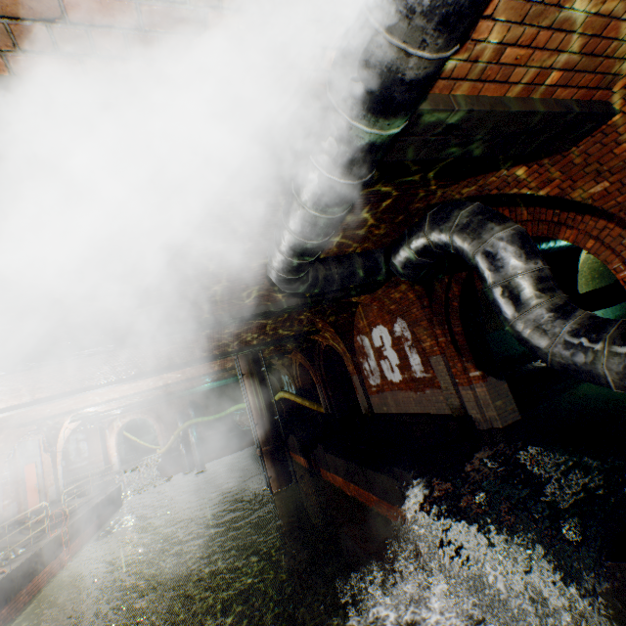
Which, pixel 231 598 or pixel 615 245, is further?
pixel 231 598

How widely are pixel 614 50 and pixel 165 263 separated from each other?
5.29 meters

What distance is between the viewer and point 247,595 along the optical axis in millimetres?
13344

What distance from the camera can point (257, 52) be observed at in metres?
1.81

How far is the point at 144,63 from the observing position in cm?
167

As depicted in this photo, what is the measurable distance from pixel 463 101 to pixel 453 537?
642cm

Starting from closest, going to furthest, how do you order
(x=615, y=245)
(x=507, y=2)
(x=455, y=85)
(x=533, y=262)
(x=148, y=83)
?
1. (x=148, y=83)
2. (x=507, y=2)
3. (x=455, y=85)
4. (x=533, y=262)
5. (x=615, y=245)

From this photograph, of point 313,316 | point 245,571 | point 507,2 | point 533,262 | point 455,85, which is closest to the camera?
point 507,2

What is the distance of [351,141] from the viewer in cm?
218

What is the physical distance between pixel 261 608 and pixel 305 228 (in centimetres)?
1577

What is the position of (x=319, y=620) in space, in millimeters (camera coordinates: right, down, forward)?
(213, 10312, 10492)

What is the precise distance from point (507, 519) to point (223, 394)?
2722 cm

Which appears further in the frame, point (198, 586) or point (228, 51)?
point (198, 586)

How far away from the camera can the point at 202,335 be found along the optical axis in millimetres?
9273

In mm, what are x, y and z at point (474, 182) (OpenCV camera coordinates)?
(2333, -1882, 4512)

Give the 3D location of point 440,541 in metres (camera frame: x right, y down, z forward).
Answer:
(2.43, 4.36, 5.97)

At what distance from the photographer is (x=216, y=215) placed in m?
3.62

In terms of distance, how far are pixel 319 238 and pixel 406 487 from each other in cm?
576

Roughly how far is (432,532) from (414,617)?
11.7ft

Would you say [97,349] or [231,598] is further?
[231,598]

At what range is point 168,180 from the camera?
262 centimetres

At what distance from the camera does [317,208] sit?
115 inches

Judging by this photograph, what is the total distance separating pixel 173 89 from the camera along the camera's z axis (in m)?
1.78
